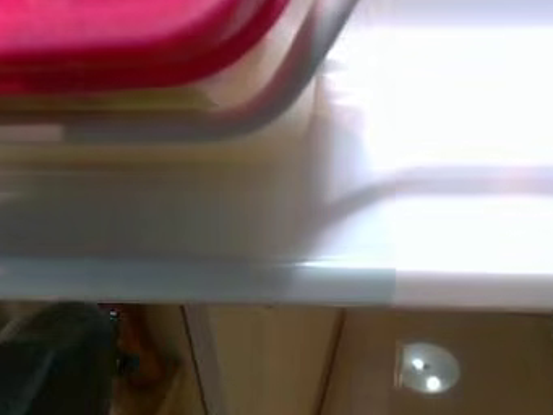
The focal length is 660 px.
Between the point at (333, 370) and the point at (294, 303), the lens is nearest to the point at (294, 303).
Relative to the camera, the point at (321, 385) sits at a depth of 839 millimetres.
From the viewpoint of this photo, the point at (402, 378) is 884 millimetres away.
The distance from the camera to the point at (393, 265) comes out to 111 millimetres.
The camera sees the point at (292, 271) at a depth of 112 millimetres.
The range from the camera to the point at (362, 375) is 890 millimetres.
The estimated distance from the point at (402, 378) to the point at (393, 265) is 820 millimetres.
